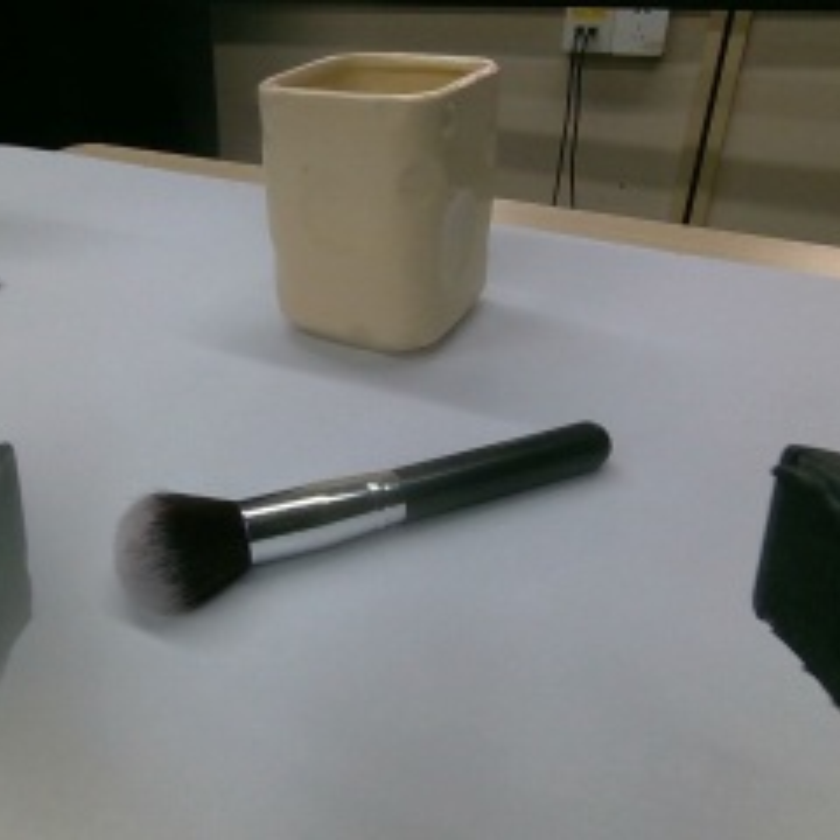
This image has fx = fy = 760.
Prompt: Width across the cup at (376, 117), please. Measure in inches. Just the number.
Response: 3.8

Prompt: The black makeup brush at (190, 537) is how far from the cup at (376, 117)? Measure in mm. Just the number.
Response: 164

